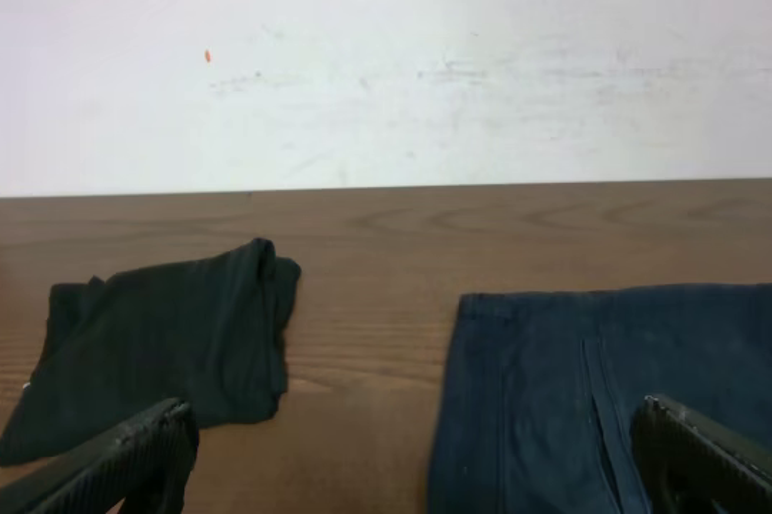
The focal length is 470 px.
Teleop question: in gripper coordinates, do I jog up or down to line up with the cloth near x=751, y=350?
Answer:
Down
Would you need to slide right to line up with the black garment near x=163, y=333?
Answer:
No
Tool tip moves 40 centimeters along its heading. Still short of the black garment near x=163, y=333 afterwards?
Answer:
No
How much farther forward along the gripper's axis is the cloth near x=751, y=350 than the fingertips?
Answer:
20.4 centimeters
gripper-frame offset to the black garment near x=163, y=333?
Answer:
Left: 18.6 centimeters, down: 12.7 centimeters and forward: 20.8 centimeters
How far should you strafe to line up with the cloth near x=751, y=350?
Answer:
Right: 24.5 centimeters
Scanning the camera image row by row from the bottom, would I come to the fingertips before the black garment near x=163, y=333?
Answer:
Yes
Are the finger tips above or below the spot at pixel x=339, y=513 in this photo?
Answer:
Above
